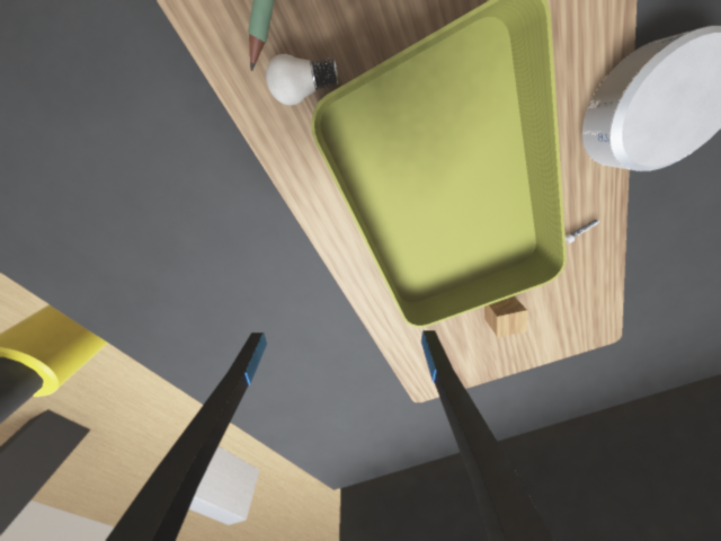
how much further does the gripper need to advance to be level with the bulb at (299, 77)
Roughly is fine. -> ~10 centimeters
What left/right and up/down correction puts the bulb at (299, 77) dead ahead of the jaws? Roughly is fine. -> 3 centimeters to the left / 14 centimeters up
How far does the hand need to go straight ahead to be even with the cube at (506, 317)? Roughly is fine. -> ~9 centimeters
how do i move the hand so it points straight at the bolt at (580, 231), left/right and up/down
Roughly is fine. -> 23 centimeters to the right / 2 centimeters up
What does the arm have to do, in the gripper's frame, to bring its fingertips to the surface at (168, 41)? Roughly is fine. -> 12 centimeters to the left / 16 centimeters up / 12 centimeters forward
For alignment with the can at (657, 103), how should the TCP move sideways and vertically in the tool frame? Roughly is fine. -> 21 centimeters to the right / 13 centimeters up
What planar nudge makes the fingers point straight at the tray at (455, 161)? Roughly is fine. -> 9 centimeters to the right / 9 centimeters up
